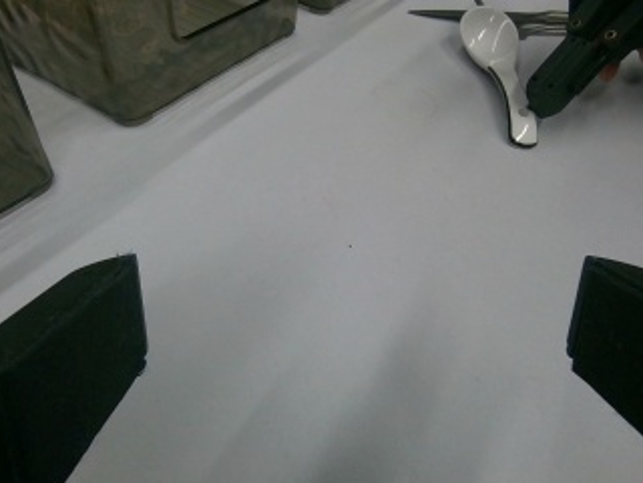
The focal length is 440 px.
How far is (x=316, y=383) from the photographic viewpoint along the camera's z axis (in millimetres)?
142

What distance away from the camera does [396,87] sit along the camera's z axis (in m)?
0.27

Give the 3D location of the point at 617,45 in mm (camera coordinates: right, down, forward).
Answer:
(151, -100, 222)

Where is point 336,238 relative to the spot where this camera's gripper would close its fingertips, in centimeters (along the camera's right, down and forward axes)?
(-0.3, -0.8, 7.1)

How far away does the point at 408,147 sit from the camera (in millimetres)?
230

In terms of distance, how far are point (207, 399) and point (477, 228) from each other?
0.14 meters

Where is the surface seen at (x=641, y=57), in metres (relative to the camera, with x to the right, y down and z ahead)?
(0.179, -0.103, 0.242)

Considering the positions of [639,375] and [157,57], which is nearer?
[639,375]

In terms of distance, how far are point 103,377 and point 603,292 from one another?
0.286 ft

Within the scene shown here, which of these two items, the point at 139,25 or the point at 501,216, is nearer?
the point at 139,25

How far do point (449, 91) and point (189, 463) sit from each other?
247mm

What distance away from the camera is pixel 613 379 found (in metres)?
0.08

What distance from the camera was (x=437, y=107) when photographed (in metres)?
0.26

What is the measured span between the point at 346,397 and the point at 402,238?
7.5 centimetres

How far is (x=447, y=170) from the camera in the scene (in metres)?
0.22

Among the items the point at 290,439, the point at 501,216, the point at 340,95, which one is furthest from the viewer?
the point at 340,95

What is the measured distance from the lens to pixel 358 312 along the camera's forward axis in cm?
16.2

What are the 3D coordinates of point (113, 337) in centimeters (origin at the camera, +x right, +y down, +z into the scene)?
(-3.4, 1.6, 7.1)

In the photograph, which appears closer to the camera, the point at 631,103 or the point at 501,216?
the point at 501,216

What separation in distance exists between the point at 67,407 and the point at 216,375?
81mm

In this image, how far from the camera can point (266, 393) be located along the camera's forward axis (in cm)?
13.8

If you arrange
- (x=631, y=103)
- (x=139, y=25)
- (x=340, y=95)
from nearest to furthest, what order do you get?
(x=139, y=25), (x=340, y=95), (x=631, y=103)

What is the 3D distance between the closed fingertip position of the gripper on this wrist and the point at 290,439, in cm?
5.9

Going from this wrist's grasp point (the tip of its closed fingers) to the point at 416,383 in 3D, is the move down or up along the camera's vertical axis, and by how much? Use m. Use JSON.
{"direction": "down", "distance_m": 0.041}

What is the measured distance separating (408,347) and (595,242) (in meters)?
0.11

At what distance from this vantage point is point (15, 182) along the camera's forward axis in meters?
0.17

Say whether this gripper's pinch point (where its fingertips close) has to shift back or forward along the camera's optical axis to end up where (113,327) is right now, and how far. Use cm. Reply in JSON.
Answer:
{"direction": "back", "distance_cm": 4.2}
